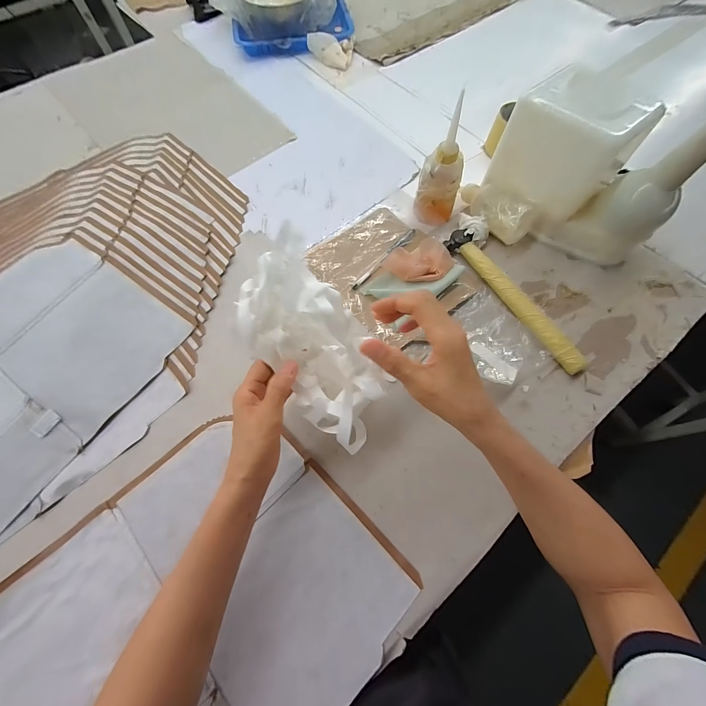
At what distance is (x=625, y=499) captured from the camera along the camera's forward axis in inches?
40.97

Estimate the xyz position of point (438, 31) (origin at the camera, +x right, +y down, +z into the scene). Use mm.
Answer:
(224, -847, 811)

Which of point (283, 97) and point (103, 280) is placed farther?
point (283, 97)

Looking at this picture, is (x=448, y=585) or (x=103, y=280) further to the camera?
(x=103, y=280)

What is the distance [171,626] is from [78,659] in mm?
196

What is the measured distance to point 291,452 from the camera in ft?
1.258

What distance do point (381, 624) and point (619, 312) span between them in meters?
0.510

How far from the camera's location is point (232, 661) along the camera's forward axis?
30.2cm

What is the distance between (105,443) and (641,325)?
740mm

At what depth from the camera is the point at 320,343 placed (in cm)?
31.3

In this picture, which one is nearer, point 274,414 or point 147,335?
point 274,414

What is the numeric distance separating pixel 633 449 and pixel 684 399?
290 mm

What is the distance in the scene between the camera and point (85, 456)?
0.388 metres

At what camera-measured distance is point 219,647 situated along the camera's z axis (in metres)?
0.306

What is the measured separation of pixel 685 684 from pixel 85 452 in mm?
589

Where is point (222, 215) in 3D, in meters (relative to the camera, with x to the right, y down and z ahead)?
(-0.230, -0.243, 0.544)

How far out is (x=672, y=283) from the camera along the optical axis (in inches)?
18.76

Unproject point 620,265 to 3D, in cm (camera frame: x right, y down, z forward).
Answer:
(41.7, -13.6, 48.1)

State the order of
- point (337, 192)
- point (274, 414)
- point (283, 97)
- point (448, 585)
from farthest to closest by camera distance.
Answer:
point (283, 97) → point (337, 192) → point (448, 585) → point (274, 414)

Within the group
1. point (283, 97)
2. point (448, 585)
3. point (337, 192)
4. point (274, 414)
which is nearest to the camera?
point (274, 414)

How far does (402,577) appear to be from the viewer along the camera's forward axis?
1.079ft

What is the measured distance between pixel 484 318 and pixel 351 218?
282 mm

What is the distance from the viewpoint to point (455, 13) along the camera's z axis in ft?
2.873
